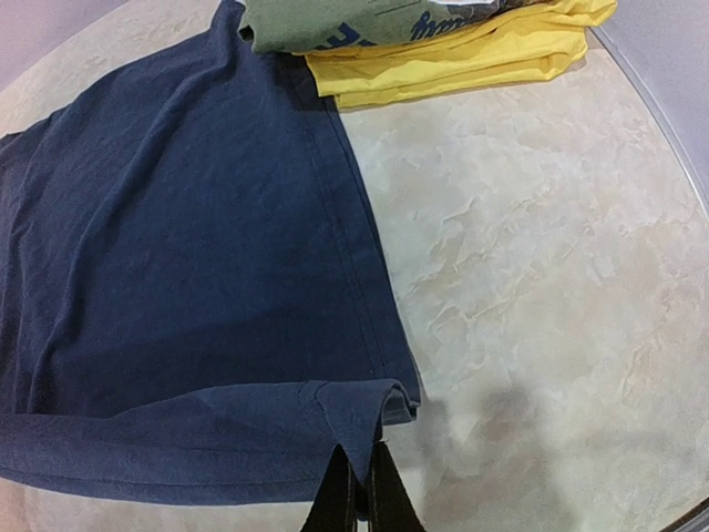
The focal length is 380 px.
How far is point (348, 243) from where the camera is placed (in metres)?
0.23

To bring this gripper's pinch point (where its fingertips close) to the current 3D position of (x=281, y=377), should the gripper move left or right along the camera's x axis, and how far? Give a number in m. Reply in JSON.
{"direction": "left", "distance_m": 0.045}

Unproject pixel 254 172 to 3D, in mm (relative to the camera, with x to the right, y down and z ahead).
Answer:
(-71, -64, 251)

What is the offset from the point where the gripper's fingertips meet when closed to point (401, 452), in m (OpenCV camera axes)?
(0.024, 0.053, 0.102)

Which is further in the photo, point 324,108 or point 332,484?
point 324,108

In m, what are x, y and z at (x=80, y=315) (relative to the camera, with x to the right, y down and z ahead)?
(-0.216, 0.040, 0.240)

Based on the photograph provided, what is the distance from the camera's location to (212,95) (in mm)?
278

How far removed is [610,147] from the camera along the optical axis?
225 millimetres

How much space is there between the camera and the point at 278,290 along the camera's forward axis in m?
0.23

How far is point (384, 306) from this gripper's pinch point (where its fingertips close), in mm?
127

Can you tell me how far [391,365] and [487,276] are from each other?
77 millimetres

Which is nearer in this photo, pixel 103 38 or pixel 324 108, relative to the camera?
pixel 324 108

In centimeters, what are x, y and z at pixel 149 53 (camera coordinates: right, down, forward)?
(-22.0, -22.4, 31.7)

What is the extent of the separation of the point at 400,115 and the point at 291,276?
13.4 centimetres

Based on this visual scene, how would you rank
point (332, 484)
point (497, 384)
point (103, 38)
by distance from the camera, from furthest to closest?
point (103, 38), point (497, 384), point (332, 484)

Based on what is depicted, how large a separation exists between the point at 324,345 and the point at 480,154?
6.22 inches

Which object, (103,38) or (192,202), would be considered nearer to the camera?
(192,202)

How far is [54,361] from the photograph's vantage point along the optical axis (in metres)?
0.23

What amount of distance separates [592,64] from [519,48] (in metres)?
0.08

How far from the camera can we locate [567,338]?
198 millimetres

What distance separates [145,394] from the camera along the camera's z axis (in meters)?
0.22

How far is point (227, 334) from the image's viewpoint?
22.4 cm

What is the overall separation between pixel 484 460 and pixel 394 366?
7.7 centimetres

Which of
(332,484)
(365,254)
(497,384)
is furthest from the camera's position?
(365,254)

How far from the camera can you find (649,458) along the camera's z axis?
0.552 feet

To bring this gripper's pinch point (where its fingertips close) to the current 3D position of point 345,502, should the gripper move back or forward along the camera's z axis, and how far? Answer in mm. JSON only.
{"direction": "back", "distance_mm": 27}

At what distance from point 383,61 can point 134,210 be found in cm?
21.8
